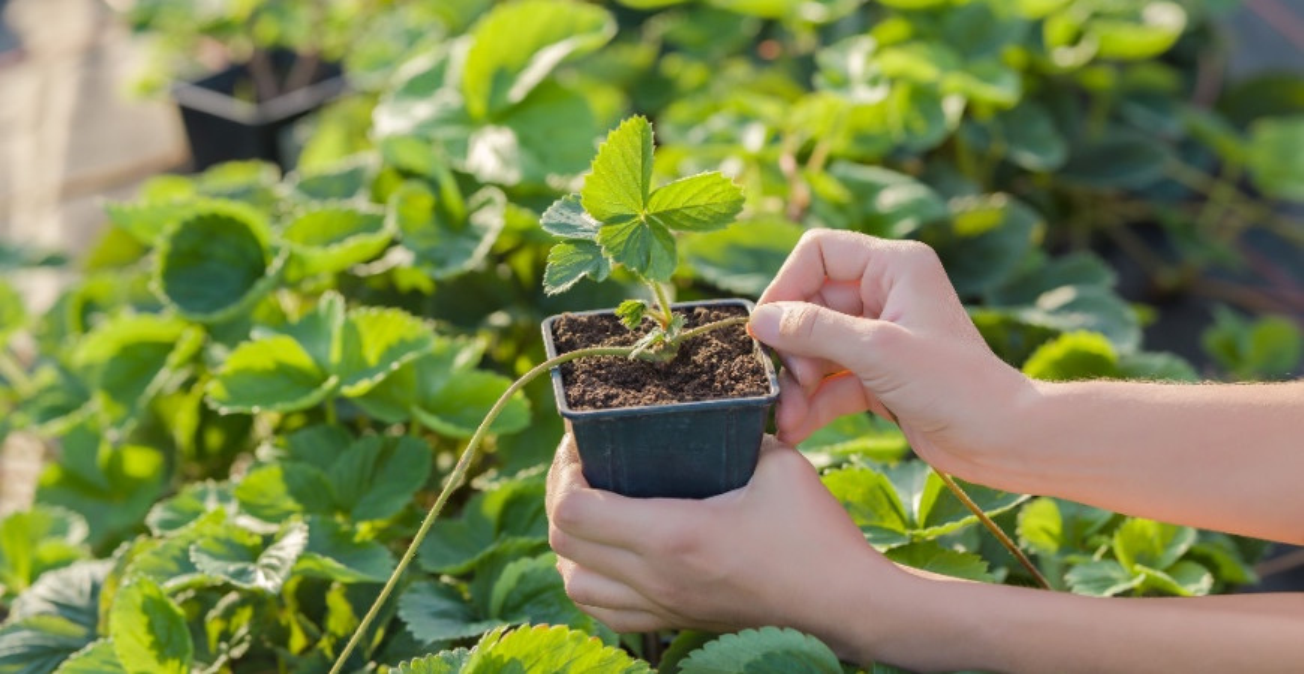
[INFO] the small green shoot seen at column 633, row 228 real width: 0.072 m
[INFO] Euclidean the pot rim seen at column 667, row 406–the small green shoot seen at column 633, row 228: 0.080 m
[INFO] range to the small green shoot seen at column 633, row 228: 0.826 m
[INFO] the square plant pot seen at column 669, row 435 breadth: 0.076 m
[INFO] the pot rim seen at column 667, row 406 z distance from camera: 0.794 m
